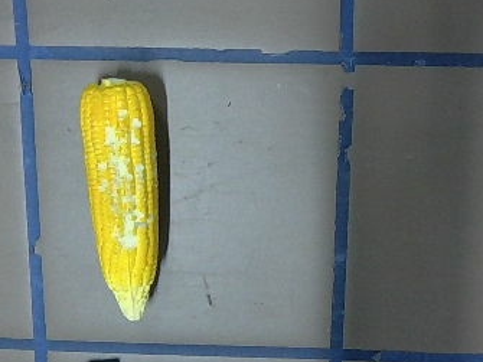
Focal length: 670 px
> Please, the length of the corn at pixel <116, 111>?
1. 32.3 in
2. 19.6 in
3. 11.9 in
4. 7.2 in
4
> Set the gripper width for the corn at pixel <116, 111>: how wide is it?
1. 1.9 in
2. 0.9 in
1
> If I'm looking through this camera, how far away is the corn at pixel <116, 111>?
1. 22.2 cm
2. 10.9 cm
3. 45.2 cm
3
